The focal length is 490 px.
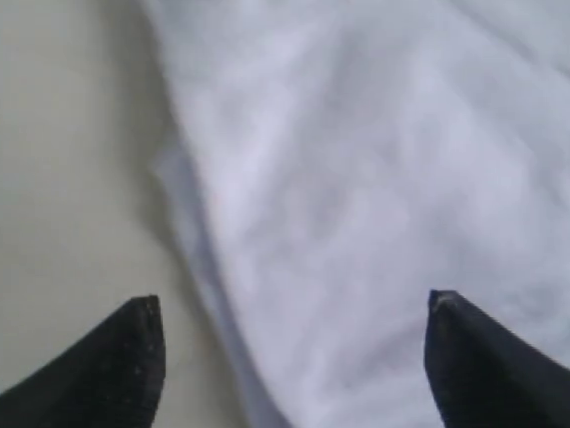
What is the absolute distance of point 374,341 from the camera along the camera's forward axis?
20.1 cm

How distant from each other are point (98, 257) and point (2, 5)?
0.09 metres

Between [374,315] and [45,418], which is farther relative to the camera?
[374,315]

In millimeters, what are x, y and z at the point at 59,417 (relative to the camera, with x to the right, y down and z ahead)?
(-32, 29, 71)

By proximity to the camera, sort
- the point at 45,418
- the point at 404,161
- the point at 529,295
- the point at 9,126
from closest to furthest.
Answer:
the point at 45,418, the point at 9,126, the point at 404,161, the point at 529,295

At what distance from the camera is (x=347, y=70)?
0.18 meters

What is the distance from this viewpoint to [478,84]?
193 millimetres

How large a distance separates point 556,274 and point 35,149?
8.42 inches

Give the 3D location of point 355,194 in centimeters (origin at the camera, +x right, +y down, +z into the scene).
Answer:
(2.8, -0.8, 19.0)

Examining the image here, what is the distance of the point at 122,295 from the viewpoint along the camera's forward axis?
0.583 ft

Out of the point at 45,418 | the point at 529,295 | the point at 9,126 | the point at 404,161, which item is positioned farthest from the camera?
the point at 529,295

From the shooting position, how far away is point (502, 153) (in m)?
0.20

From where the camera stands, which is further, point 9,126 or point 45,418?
point 9,126

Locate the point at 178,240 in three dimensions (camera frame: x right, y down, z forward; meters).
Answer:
(-0.039, 0.010, 0.179)

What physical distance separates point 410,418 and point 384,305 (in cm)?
5.4

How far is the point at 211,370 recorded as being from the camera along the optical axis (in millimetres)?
190

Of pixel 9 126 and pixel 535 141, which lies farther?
pixel 535 141

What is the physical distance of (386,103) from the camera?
0.19m

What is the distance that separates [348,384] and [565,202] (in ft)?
0.39

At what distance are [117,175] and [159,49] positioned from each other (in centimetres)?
4.6

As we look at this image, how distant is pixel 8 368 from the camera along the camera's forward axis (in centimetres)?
17.2

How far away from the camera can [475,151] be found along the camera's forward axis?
0.20 m

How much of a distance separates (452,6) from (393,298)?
11.5cm
